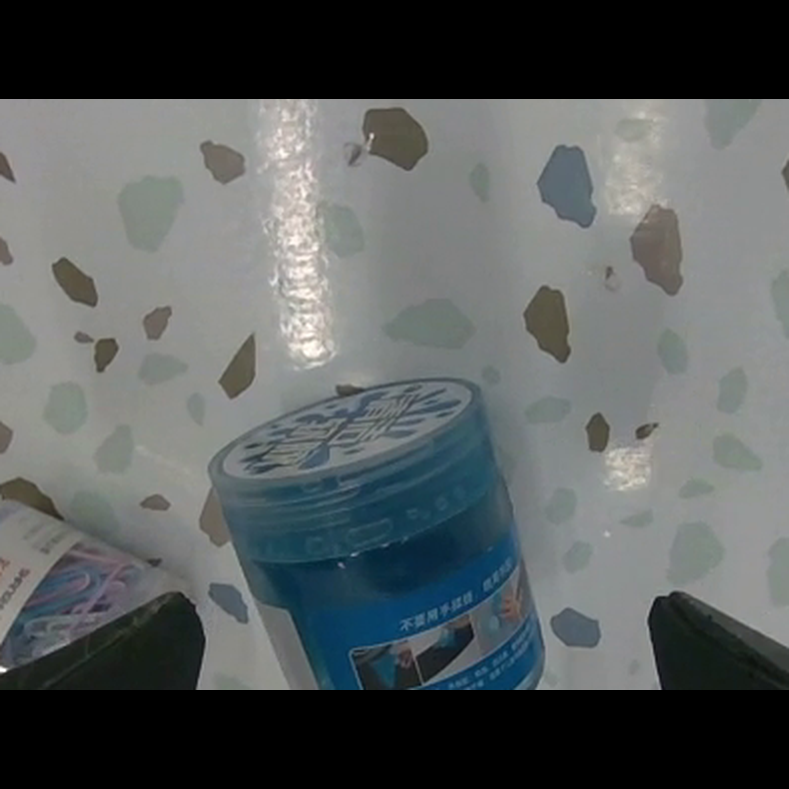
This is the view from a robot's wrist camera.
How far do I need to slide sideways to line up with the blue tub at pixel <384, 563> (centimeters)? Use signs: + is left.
+0.8
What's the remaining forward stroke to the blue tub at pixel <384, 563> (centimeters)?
1.1
